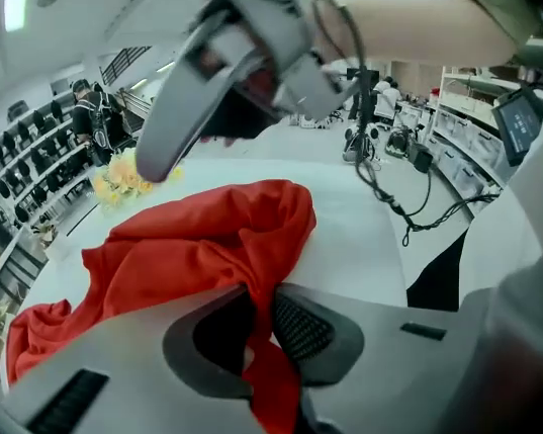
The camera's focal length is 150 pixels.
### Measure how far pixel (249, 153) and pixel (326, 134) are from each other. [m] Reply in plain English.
Around 1.73 metres, point to point.

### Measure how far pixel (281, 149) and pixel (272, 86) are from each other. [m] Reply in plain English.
Around 2.59 metres, point to point.

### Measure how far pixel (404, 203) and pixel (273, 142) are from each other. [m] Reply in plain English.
Around 2.31 metres, point to point.

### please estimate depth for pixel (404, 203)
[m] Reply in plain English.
Estimated at 1.36 metres.

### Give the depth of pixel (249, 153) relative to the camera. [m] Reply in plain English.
Its depth is about 2.40 metres.

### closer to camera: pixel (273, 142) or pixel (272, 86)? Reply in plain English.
Pixel (272, 86) is nearer the lens.

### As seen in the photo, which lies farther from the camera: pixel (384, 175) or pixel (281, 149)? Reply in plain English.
It's pixel (281, 149).

